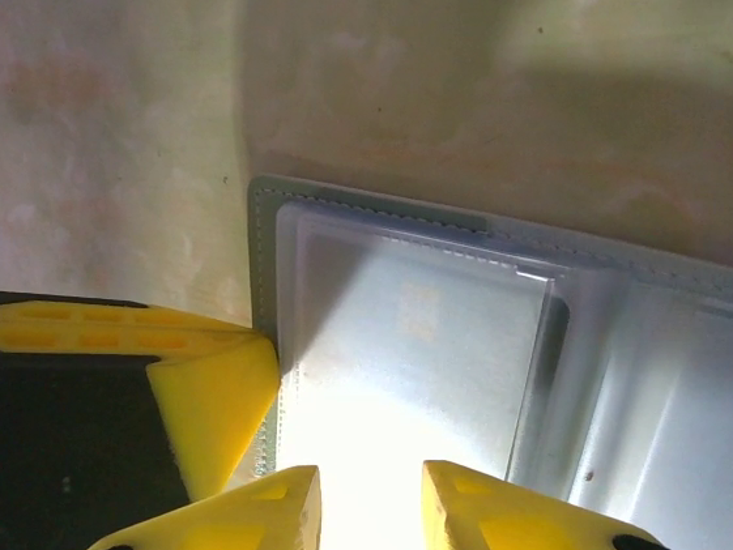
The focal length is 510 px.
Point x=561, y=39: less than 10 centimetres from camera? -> yes
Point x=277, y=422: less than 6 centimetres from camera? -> no
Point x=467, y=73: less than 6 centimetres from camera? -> no
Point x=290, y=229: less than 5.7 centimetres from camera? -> no
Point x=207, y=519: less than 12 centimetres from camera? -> yes
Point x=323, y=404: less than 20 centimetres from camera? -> yes
